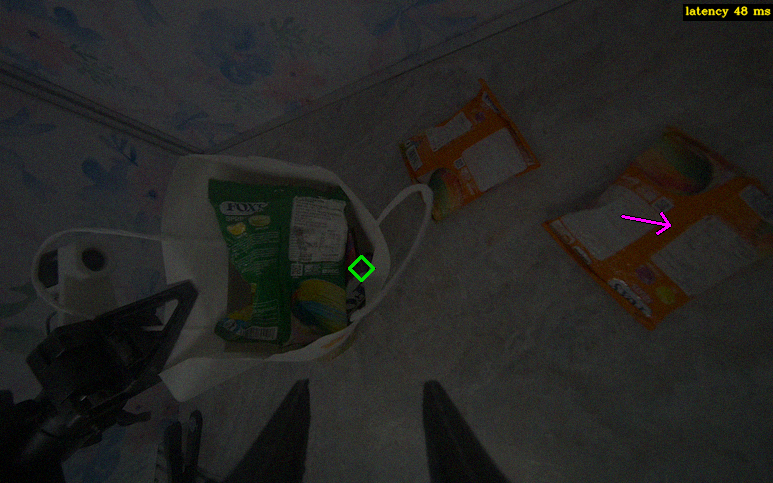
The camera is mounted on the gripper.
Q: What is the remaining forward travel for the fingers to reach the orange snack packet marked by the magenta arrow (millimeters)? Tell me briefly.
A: The orange snack packet marked by the magenta arrow is 170 millimetres ahead.
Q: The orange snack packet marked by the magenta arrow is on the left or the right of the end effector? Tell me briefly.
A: Hmm, right.
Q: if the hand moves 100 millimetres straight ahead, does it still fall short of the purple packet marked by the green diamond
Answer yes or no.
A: yes
